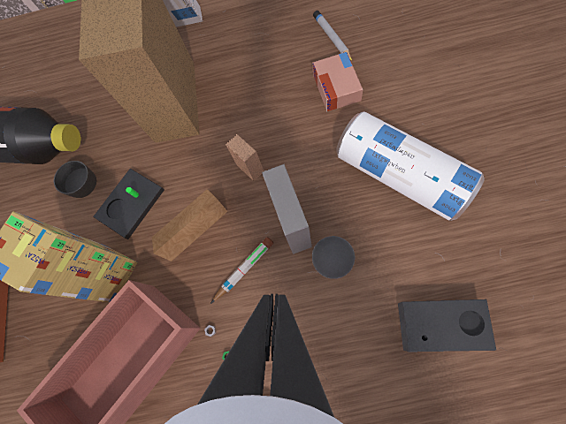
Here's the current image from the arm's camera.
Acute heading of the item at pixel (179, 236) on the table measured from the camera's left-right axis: 42 degrees
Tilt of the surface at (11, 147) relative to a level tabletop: 53 degrees
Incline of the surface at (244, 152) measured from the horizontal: 1 degree
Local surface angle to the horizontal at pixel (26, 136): 44 degrees
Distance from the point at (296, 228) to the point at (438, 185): 138 millimetres
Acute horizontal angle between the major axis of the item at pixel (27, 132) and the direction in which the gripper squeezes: 6 degrees
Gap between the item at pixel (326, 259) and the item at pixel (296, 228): 5 millimetres
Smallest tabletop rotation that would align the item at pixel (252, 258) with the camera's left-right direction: 47 degrees
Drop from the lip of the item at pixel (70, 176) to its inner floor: 15 millimetres
